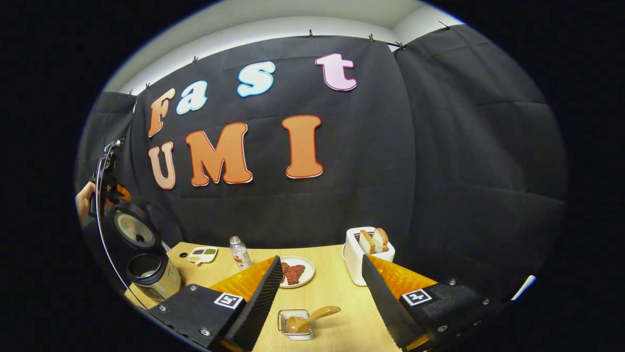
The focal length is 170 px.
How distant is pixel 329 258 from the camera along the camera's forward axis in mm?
649

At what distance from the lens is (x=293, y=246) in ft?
2.66

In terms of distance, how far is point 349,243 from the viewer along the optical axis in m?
0.54

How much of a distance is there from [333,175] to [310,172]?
0.342 ft

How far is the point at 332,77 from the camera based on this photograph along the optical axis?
0.69 metres

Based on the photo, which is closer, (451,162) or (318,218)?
(451,162)

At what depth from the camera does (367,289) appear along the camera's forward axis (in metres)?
0.42

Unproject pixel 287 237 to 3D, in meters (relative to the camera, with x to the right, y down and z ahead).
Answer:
(-0.131, 0.358, 0.803)

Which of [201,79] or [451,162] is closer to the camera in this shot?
[451,162]

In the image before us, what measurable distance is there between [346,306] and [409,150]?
2.710ft

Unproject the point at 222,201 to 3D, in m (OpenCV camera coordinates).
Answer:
(-0.462, 0.140, 0.762)

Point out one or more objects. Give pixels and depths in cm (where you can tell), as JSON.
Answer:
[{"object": "white toaster", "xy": [356, 262], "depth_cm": 44.2}, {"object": "wire chopstick holder", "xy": [295, 325]}, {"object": "pot", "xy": [151, 274]}, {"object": "small bottle", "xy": [239, 252], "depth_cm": 51.6}]

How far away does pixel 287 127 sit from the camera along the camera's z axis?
28.38 inches

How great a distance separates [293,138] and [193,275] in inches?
33.42

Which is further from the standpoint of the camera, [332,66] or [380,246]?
[332,66]

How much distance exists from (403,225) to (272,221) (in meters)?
0.72

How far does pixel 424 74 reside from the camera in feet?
1.81

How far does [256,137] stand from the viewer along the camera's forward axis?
0.72 meters
